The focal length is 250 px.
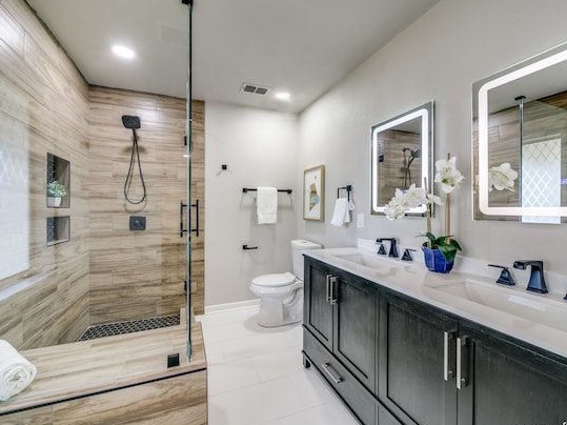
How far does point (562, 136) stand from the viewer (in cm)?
110

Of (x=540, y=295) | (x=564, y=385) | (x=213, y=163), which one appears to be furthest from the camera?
(x=213, y=163)

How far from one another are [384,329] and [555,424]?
22.9 inches

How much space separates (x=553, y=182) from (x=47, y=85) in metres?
2.94

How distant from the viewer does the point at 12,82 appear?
1.36m

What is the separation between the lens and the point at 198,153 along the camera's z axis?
2826mm

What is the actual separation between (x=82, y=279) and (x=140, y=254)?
1.68ft

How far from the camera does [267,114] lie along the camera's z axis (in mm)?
3129

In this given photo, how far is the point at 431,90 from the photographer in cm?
162

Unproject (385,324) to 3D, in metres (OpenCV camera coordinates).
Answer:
(0.48, 0.53, 1.24)

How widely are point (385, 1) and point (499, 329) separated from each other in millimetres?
1773

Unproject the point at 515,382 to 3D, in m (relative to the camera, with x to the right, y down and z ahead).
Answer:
(0.68, 0.50, 0.79)

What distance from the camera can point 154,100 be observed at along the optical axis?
254 centimetres

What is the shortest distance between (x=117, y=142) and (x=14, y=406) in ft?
7.03

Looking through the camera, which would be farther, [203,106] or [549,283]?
[203,106]

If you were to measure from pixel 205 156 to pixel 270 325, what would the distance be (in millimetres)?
1964

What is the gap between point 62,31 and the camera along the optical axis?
1.68m

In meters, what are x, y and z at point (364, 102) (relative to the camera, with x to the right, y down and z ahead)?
(0.67, -0.93, 2.17)

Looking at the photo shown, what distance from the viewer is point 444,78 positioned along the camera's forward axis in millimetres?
1548

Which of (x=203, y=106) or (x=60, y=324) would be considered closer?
(x=60, y=324)

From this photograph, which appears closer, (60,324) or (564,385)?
(564,385)

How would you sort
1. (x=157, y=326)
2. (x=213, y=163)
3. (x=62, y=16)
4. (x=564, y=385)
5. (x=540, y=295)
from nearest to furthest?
(x=564, y=385)
(x=540, y=295)
(x=62, y=16)
(x=157, y=326)
(x=213, y=163)

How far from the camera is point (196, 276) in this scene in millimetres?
2830
